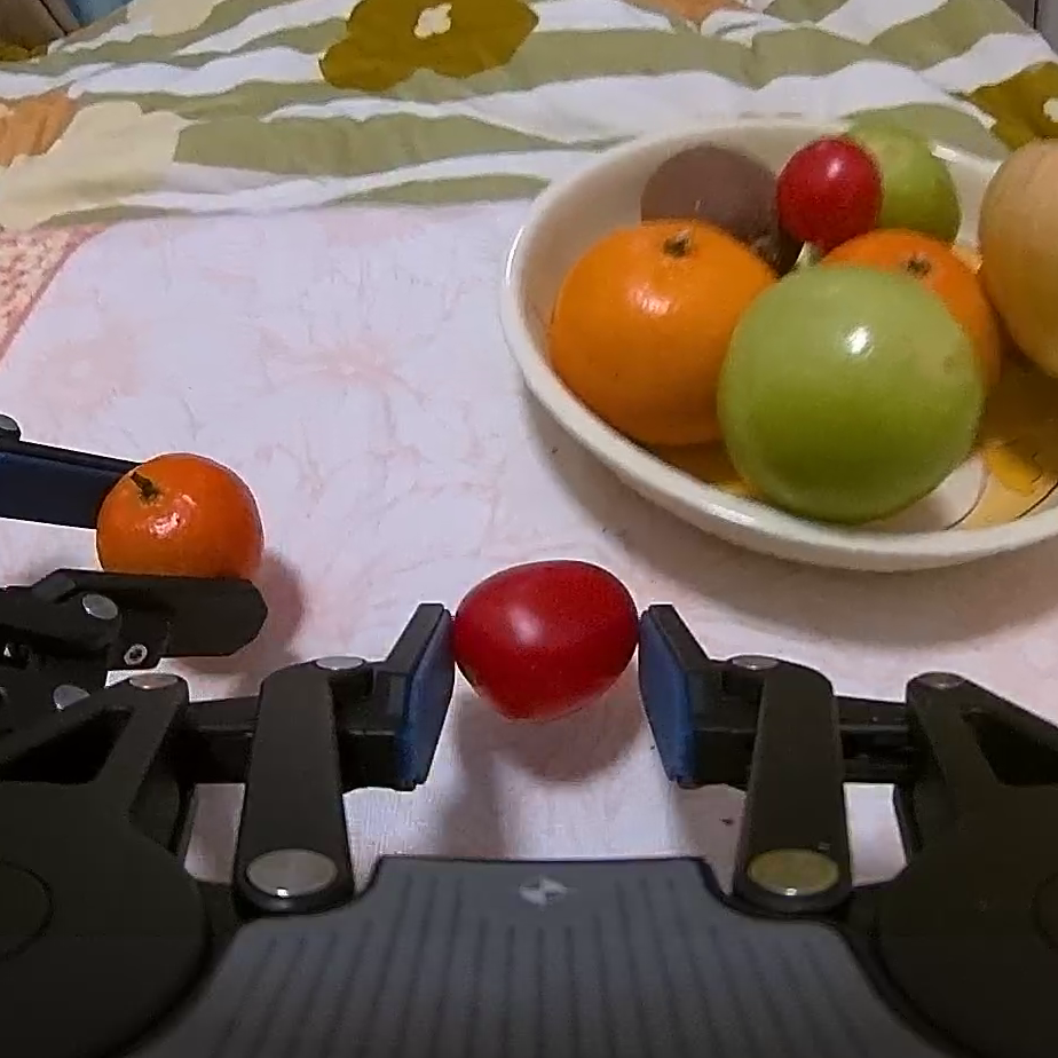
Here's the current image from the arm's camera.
cream bowl position in the image = 757,521
striped flowered quilt (x, y) = 413,63
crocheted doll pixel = Crocheted doll not visible.
